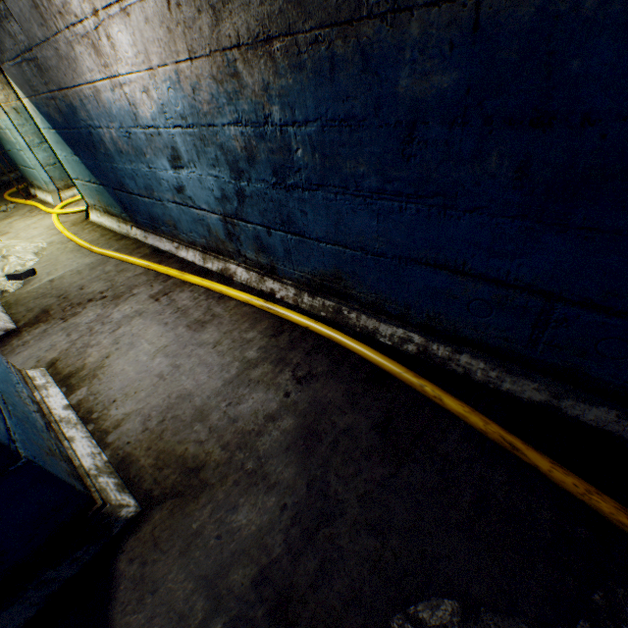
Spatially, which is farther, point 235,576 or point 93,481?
point 93,481

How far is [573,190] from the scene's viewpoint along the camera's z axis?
1.05m

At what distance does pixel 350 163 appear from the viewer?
153 centimetres

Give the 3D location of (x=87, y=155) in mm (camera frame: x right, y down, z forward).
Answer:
(-2643, -1852, 3670)

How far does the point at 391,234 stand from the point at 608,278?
34.4 inches

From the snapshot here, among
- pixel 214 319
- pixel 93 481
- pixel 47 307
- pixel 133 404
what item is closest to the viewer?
pixel 93 481

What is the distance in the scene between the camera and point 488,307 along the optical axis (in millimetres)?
1518

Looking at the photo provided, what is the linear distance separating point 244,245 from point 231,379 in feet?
3.76

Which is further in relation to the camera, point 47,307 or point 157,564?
point 47,307

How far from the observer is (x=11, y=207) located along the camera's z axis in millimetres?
6289

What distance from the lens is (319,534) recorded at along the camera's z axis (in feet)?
4.38

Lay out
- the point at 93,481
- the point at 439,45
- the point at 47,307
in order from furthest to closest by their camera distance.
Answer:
1. the point at 47,307
2. the point at 93,481
3. the point at 439,45

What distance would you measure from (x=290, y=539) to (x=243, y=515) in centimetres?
25

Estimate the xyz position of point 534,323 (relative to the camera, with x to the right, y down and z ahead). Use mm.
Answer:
(993, 42, 1416)

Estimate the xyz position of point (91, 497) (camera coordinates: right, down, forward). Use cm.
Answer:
(-99, 82, 140)

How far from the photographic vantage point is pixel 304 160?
170 cm

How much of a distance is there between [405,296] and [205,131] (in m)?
1.69

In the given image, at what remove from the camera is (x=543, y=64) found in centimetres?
93

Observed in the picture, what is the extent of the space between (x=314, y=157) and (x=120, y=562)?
6.91 ft

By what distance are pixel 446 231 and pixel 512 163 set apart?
36 cm

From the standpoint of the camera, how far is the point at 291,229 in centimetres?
211

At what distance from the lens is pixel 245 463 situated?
1616 millimetres

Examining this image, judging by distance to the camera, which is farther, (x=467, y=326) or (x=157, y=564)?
(x=467, y=326)
